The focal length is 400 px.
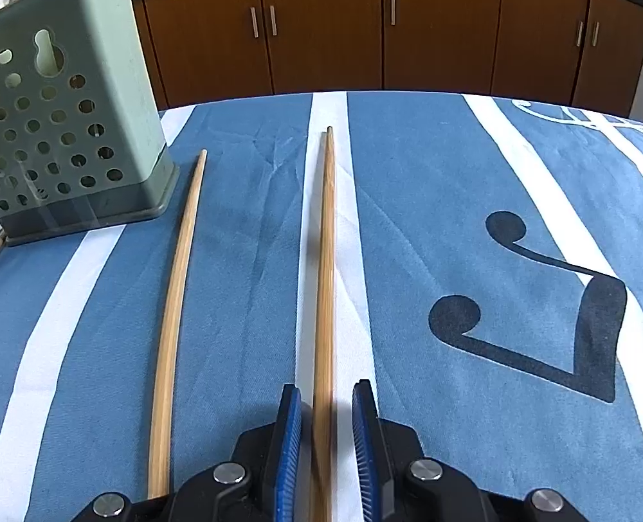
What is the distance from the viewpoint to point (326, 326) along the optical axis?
0.490 feet

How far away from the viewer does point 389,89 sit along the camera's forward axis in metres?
1.313

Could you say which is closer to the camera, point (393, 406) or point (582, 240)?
point (393, 406)

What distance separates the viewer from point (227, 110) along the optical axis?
0.311 meters

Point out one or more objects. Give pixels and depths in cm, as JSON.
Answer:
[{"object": "chopstick", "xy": [325, 298], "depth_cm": 15.8}, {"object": "holder", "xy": [52, 118], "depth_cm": 16.1}]

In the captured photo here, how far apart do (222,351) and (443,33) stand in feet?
4.521

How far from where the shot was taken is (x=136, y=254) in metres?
0.192

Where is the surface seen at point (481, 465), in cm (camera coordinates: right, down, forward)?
(5.2, 6.5, 10.8)

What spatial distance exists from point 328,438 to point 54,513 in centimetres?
10.7

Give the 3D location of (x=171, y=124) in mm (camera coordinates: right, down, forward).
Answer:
(-126, -117, 306)

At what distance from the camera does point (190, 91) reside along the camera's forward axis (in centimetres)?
125.7

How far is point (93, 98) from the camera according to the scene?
6.25 inches

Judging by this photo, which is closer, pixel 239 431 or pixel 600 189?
pixel 239 431

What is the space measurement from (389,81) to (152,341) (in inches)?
53.41

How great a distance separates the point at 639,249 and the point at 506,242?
9.2 cm

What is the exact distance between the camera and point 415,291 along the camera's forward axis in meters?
0.162

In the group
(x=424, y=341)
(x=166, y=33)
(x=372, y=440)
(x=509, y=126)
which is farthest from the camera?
(x=166, y=33)

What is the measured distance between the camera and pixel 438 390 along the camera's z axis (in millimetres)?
129
